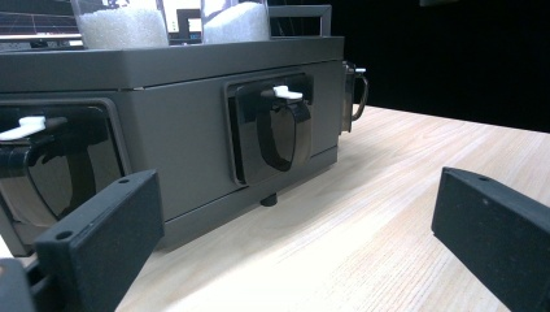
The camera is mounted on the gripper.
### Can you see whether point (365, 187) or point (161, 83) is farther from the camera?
point (365, 187)

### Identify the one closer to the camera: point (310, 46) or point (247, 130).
point (247, 130)

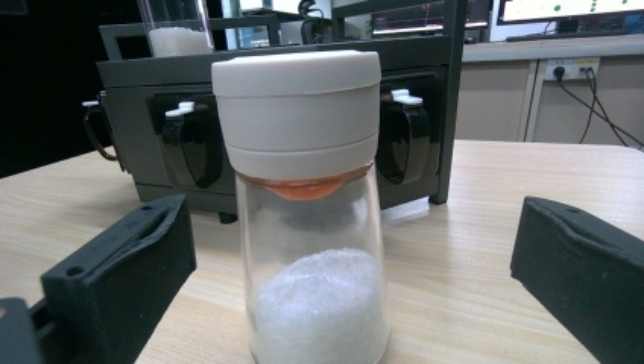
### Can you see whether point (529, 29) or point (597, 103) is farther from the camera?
point (529, 29)

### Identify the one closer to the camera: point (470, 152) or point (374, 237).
point (374, 237)

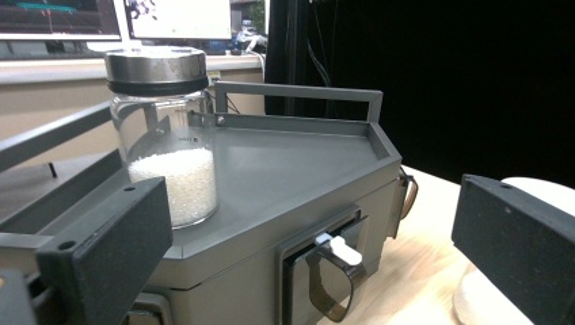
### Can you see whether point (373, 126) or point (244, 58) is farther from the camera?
point (244, 58)

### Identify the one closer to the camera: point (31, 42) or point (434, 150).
point (434, 150)

